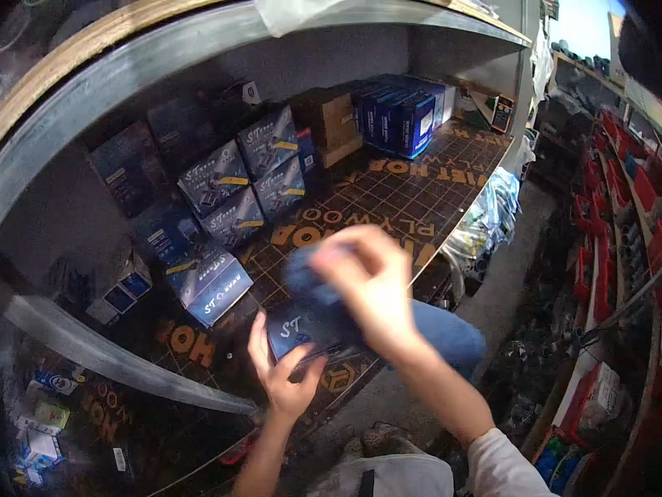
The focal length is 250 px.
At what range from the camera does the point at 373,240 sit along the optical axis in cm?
21.6

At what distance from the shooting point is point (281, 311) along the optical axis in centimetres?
24.9

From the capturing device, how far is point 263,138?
16.89 inches

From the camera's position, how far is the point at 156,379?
0.464 ft

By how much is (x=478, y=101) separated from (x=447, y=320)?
91.2 centimetres

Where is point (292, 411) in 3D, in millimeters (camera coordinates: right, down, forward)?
(-45, 198, 261)

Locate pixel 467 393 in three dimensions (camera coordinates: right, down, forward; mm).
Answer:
(149, 154, 211)

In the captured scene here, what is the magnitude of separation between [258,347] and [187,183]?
0.304m

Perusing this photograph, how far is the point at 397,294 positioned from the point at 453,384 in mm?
121

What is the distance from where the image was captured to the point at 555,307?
1.078m

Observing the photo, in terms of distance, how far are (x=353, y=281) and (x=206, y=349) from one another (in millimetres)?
344

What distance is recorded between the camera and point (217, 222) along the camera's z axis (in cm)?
45.8

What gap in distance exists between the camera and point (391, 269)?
0.211m

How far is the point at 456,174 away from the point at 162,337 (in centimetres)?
80.8

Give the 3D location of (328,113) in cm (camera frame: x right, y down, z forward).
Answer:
(-0.3, -38.0, 64.3)

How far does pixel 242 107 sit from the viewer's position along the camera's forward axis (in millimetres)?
432

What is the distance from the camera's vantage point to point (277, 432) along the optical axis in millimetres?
260
